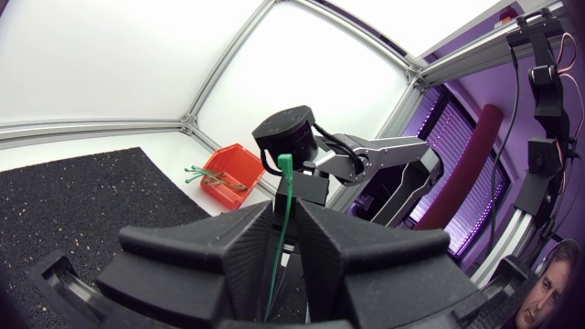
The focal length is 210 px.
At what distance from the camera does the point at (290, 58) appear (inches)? 31.0 in
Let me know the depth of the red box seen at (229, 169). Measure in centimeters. 73.7 cm
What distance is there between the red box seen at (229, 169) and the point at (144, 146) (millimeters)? 317 mm
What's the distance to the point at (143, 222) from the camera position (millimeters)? 306 mm
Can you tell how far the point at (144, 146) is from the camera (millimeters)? 539 mm
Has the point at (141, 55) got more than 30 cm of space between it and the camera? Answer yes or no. Yes
